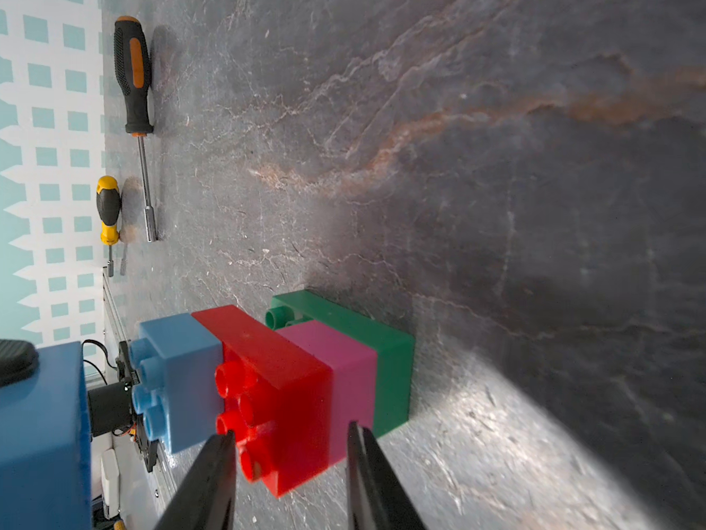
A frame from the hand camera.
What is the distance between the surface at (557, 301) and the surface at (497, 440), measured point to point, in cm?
4.2 cm.
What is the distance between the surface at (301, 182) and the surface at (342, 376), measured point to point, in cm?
9.1 cm.
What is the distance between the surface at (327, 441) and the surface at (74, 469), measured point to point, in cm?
6.6 cm.
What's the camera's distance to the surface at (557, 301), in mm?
100 mm.
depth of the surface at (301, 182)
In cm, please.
16.6 cm.
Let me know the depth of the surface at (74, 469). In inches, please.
2.4 in.
